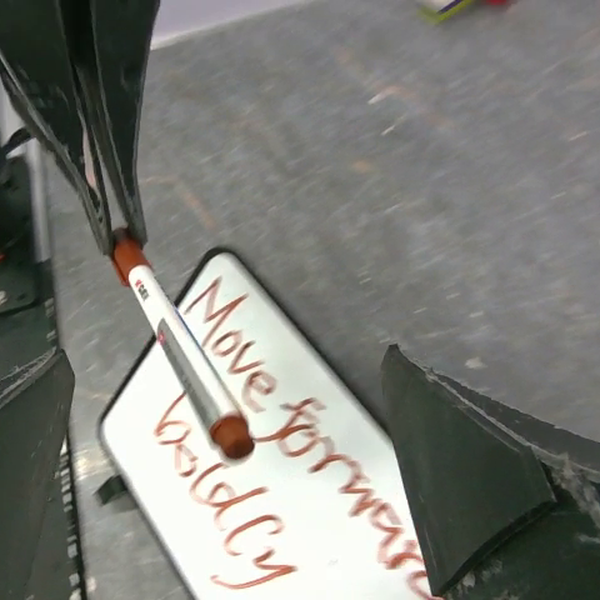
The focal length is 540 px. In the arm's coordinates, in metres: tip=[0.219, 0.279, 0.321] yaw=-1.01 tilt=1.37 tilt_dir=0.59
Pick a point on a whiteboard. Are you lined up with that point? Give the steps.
Whiteboard: pixel (281, 525)
Going straight down, the gripper lands at: (268, 483)
Gap right in the picture ≈ 0.008 m
Gap up in the picture ≈ -0.024 m
Picture right, in the arm's axes = (cos(yaw), sin(yaw)) = (cos(-1.01), sin(-1.01)) = (0.532, -0.847)
Picture up, in the arm's axes = (-sin(yaw), cos(yaw)) = (0.847, 0.532)
Move = gap right × picture right + gap up × picture up = 0.008 × (0.532, -0.847) + (-0.024) × (0.847, 0.532) = (-0.016, -0.020) m
Goal = tip + move = (0.219, 0.279) + (-0.016, -0.020) = (0.203, 0.259) m
Distance to move = √((-0.016)² + (-0.020)²) = 0.026 m
Lined up (within 0.02 m)? 0.026 ≥ 0.02, so no
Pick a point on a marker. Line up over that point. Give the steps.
Marker: pixel (223, 419)
Going straight down, the gripper lands at: (268, 483)
Gap right in the picture ≈ 0.000 m
Gap up in the picture ≈ -0.018 m, after correcting for the viewing angle (in raw pixels, the point is above the landing spot)
Picture right, in the arm's axes = (cos(yaw), sin(yaw)) = (cos(-1.01), sin(-1.01)) = (0.532, -0.847)
Picture up, in the arm's axes = (-sin(yaw), cos(yaw)) = (0.847, 0.532)
Move = gap right × picture right + gap up × picture up = 0.000 × (0.532, -0.847) + (-0.018) × (0.847, 0.532) = (-0.015, -0.010) m
Goal = tip + move = (0.219, 0.279) + (-0.015, -0.010) = (0.204, 0.269) m
Distance to move = √((-0.015)² + (-0.010)²) = 0.018 m
Lined up to begin with (within 0.02 m)? 0.018 < 0.02, so yes
